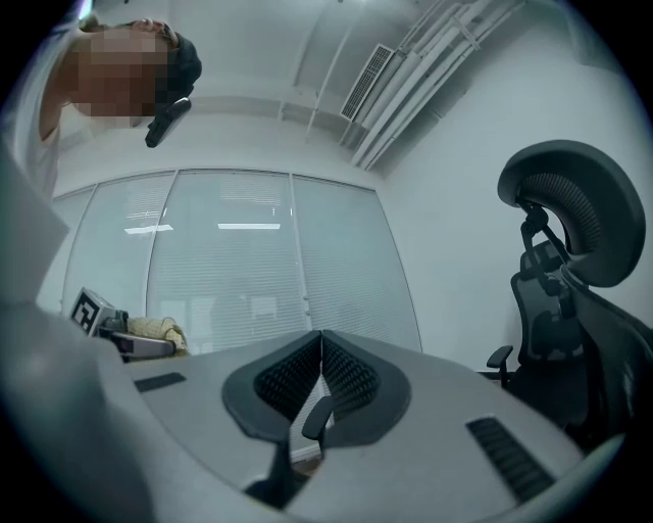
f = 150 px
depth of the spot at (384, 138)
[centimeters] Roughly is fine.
153 centimeters.
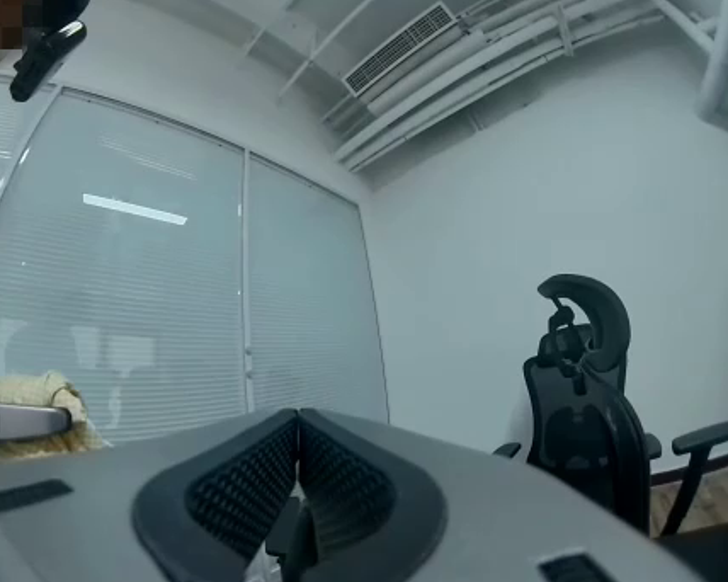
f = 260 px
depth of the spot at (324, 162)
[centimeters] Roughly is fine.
201 centimeters.
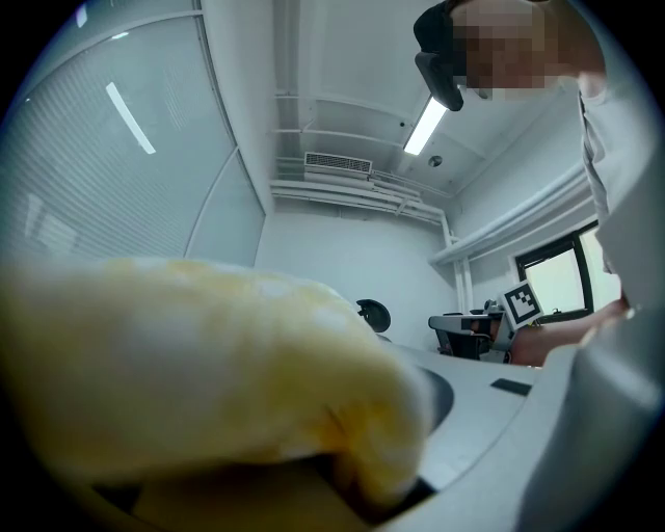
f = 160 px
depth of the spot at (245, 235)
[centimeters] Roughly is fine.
159 centimeters.
